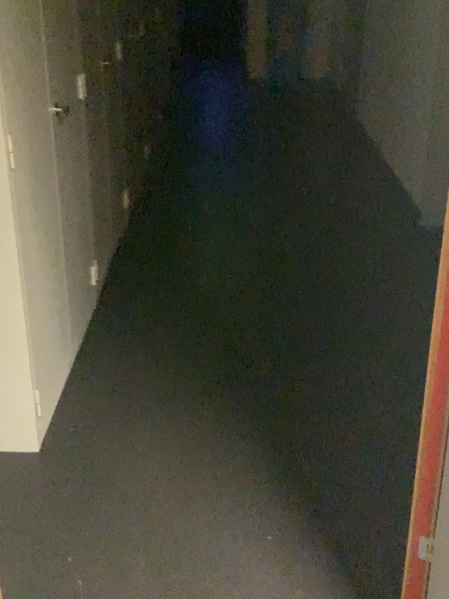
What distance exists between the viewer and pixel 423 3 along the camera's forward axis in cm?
395

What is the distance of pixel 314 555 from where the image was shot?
1992 millimetres

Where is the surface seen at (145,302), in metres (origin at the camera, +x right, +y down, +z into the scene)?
(-0.35, 0.01, 3.29)

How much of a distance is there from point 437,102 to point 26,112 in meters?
2.41

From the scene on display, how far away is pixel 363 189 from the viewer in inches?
183

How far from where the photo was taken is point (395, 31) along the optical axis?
4362 mm

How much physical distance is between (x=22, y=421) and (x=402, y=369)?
135 centimetres

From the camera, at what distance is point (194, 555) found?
6.49ft

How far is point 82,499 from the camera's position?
7.08ft

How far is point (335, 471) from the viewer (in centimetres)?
229

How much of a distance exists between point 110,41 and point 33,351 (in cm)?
188

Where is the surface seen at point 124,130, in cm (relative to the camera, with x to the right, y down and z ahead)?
(-54, -92, 398)

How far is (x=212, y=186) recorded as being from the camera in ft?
15.8

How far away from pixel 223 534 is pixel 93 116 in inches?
76.9

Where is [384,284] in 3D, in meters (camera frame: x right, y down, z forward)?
(0.73, -0.07, 3.45)

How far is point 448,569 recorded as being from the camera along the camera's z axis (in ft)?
4.76

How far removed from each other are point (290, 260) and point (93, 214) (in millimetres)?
1021

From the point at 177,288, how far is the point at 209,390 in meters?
0.84
